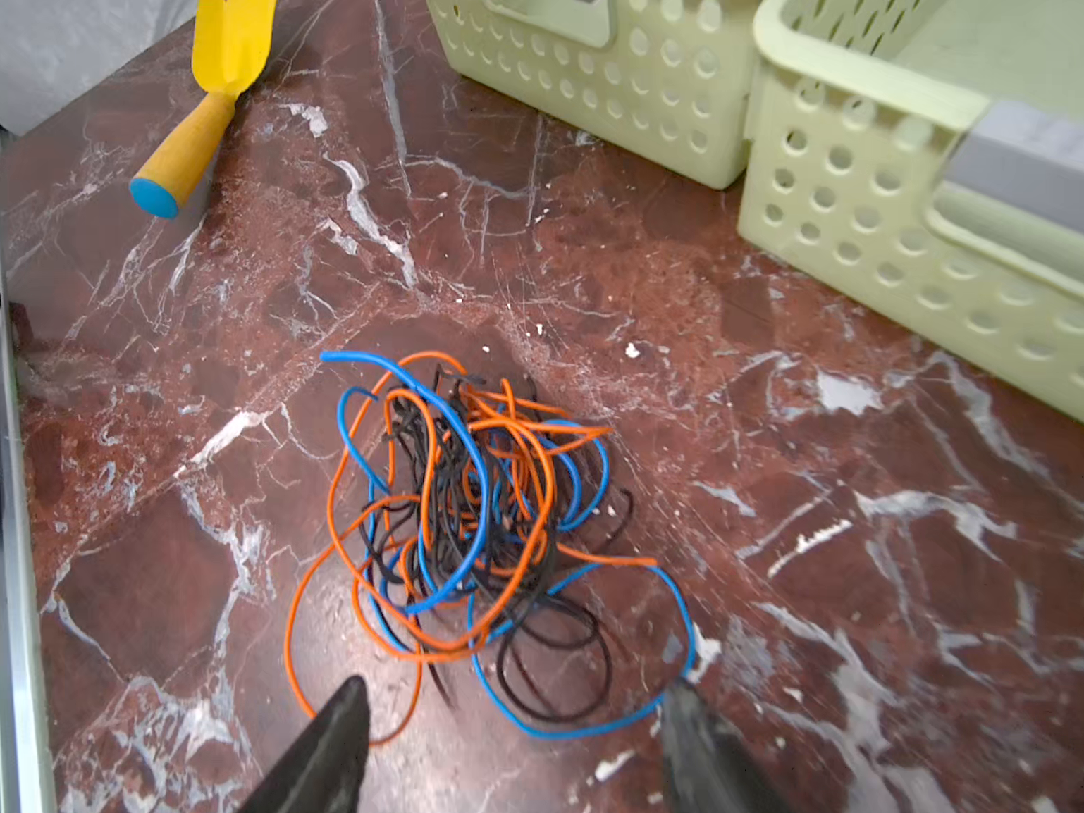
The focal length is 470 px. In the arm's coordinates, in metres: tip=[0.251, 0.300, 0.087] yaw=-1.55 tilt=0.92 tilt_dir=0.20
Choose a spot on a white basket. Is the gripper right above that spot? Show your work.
White basket: at (637, 68)
Spot straight below the gripper: (565, 684)
Error right in the image ≈ 0.044 m
Error up in the image ≈ 0.209 m
Image right, in the arm's axes = (cos(yaw), sin(yaw)) = (cos(-1.55), sin(-1.55)) = (0.021, -1.000)
Image up, in the arm's axes = (-sin(yaw), cos(yaw)) = (1.000, 0.021)
Move = error right × image right + error up × image up = 0.044 × (0.021, -1.000) + 0.209 × (1.000, 0.021) = (0.210, -0.040) m
Target = tip + move = (0.251, 0.300) + (0.210, -0.040) = (0.461, 0.260) m
Distance to move = √(0.210² + (-0.040)²) = 0.214 m
Lined up (within 0.02 m)? 0.214 ≥ 0.02, so no
